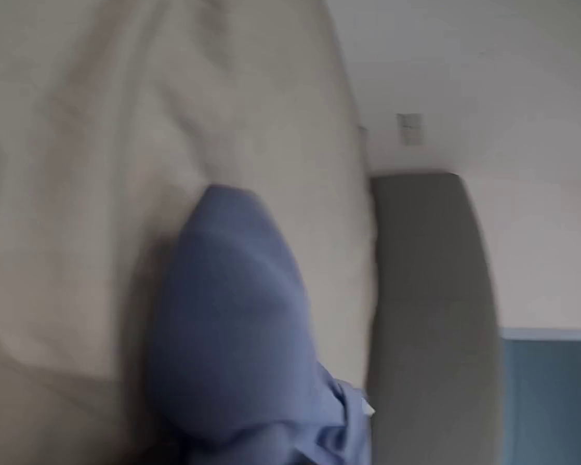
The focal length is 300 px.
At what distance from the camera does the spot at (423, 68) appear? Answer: about 1.115 m
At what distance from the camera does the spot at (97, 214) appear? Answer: about 0.076 m
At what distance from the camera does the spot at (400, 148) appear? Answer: about 1.450 m
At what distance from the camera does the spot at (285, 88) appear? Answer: about 0.284 m
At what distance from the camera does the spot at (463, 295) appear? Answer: about 0.960 m
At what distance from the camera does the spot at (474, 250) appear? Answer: about 1.075 m
